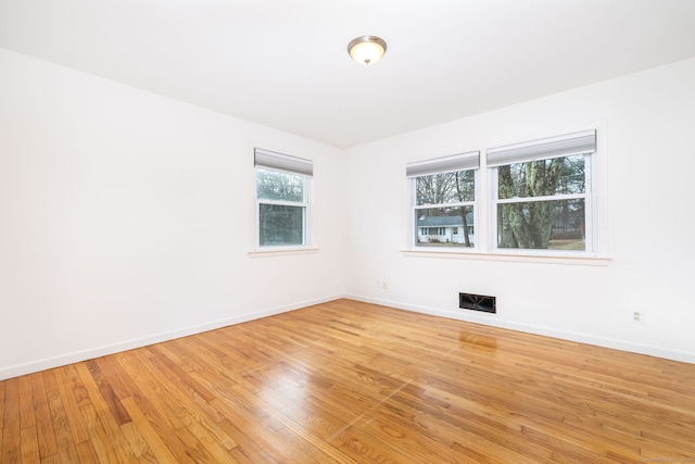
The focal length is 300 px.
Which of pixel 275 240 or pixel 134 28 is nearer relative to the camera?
pixel 134 28

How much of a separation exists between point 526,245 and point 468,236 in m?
0.67

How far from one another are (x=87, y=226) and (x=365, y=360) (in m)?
2.82

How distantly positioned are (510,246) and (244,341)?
3.27m

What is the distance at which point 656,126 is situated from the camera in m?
2.68

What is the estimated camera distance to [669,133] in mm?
2635

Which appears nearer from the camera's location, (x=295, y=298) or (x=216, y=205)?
(x=216, y=205)

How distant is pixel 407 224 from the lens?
14.4 feet

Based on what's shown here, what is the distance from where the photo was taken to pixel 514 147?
136 inches

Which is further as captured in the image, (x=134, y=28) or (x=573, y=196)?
(x=573, y=196)

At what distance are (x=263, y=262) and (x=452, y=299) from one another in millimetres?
2591

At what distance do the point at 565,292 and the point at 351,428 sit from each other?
107 inches

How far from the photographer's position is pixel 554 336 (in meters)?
3.17

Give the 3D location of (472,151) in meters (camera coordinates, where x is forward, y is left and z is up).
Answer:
(3.75, -1.59, 1.02)

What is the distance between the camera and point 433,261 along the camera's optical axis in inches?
162

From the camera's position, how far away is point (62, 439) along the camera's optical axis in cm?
167

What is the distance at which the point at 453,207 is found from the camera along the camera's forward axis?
159 inches

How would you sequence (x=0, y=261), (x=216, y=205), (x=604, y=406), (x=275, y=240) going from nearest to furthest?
(x=604, y=406)
(x=0, y=261)
(x=216, y=205)
(x=275, y=240)

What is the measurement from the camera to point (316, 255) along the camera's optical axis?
4.75 meters

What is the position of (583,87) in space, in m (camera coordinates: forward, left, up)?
(3.01, -2.40, 1.47)

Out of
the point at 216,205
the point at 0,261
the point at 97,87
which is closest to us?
the point at 0,261

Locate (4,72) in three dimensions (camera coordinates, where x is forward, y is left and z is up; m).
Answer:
(2.36, 2.74, 1.28)

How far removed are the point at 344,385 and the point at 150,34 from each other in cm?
300
